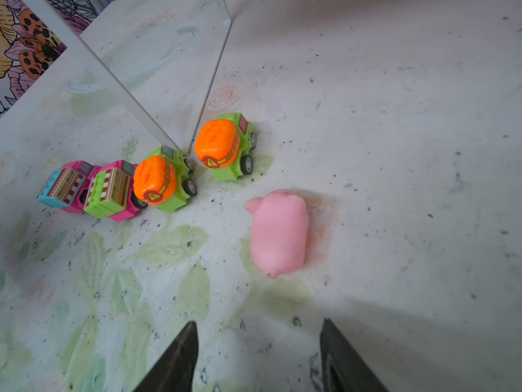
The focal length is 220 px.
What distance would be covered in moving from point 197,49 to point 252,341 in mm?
312

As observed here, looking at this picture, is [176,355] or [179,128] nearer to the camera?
[176,355]

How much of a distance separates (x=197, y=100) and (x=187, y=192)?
11.3 cm

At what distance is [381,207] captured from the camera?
0.402ft

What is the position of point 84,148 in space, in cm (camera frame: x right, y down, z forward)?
(-21.6, -5.3, 26.8)

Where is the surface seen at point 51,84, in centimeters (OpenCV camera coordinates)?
(-40.5, -20.1, 43.0)

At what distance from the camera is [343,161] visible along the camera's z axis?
0.473 feet

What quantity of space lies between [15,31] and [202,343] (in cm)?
73.8

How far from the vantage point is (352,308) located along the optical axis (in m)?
0.10

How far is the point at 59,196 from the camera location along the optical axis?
0.592ft

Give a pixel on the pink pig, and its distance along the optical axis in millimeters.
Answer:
(278, 234), 108 millimeters

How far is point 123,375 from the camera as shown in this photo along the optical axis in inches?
4.89

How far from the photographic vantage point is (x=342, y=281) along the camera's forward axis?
0.367ft

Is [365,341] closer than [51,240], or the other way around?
[365,341]

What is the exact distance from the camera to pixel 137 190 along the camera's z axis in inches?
5.66

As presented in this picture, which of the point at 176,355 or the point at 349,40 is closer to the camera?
the point at 176,355

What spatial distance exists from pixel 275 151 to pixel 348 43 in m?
0.12

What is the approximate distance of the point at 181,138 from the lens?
0.700 ft
